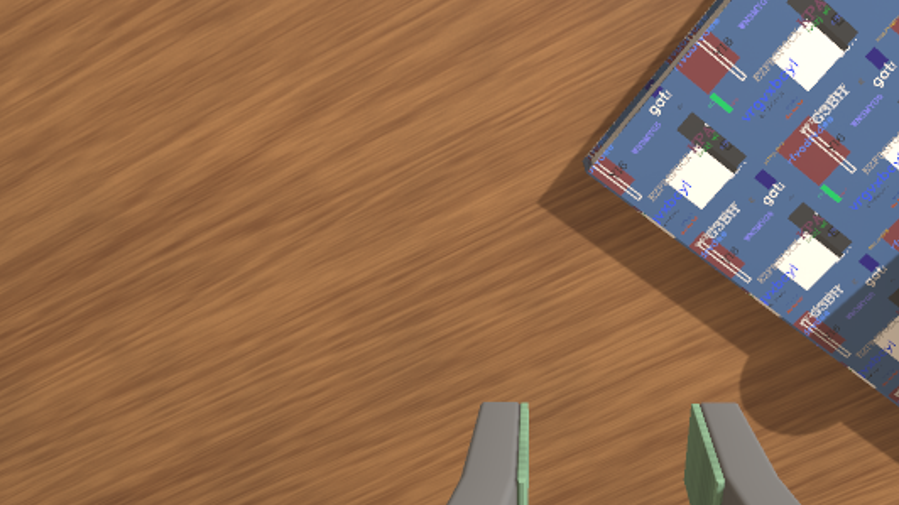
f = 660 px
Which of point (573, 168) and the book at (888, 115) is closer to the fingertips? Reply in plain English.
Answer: Point (573, 168) is the closer one.
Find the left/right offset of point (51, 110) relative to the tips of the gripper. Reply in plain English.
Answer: 179 millimetres to the left or so.
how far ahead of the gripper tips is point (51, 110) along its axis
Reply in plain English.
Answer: Approximately 97 millimetres.
